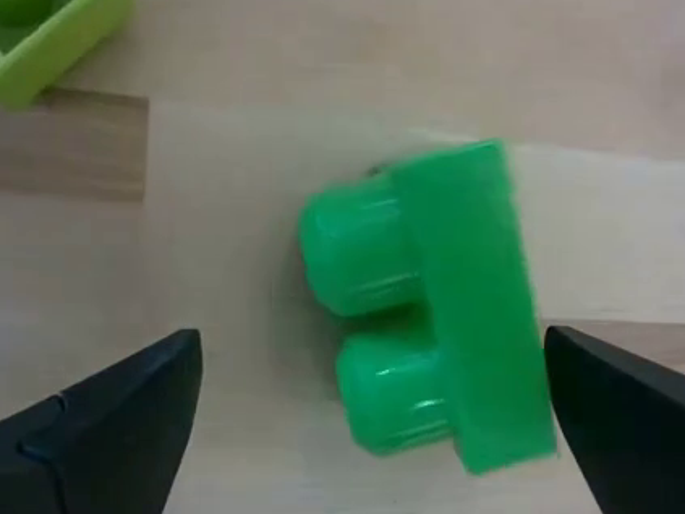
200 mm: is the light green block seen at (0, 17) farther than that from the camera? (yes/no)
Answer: no
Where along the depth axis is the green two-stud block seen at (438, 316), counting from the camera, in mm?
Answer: The depth is 102 mm.
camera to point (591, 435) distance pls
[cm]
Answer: 9.1 cm.
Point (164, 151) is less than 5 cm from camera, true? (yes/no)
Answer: no
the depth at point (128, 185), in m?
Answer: 0.111 m or so.
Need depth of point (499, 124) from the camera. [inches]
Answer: Roughly 5.1 in from the viewpoint.
